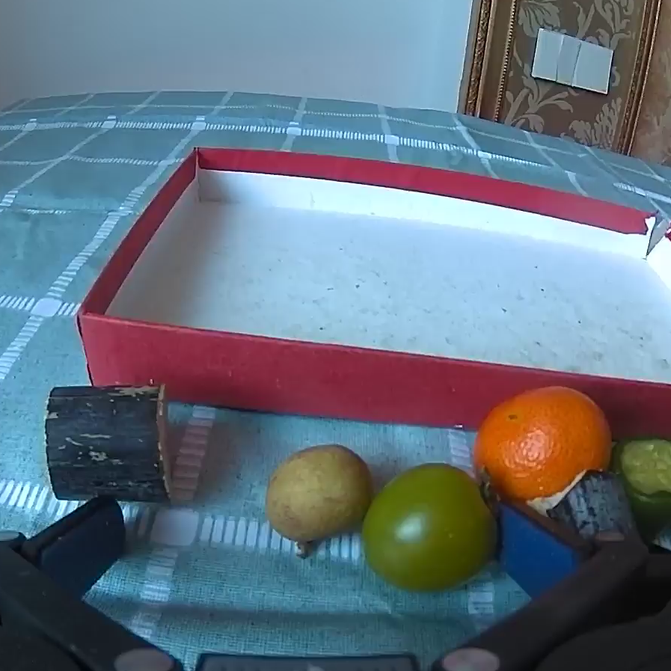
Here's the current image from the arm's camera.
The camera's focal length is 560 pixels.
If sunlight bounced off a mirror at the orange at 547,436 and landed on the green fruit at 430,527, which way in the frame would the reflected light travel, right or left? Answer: left
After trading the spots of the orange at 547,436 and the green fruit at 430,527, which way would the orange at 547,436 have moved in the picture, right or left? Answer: left
